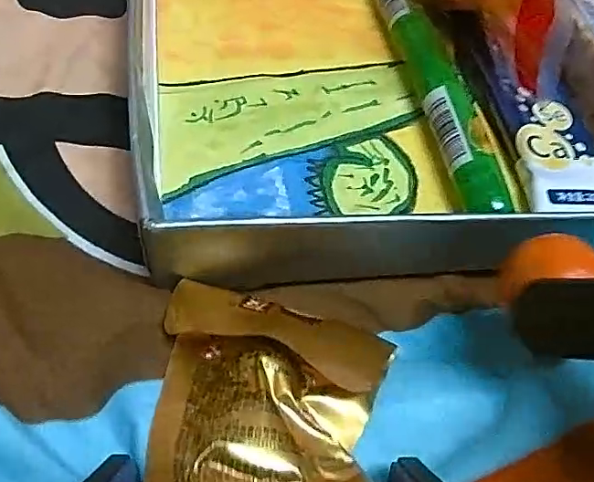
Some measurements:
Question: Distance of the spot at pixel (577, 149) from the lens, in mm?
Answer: About 238 millimetres from the camera.

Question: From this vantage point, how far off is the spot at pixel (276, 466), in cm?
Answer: It's 14 centimetres away.

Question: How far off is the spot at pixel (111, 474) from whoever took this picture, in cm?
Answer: 12 centimetres, roughly.

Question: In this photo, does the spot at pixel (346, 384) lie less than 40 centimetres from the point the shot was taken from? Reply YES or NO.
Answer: YES

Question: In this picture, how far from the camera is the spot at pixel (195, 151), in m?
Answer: That's 0.23 metres.

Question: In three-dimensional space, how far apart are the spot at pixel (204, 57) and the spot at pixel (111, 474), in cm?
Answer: It's about 17 centimetres.

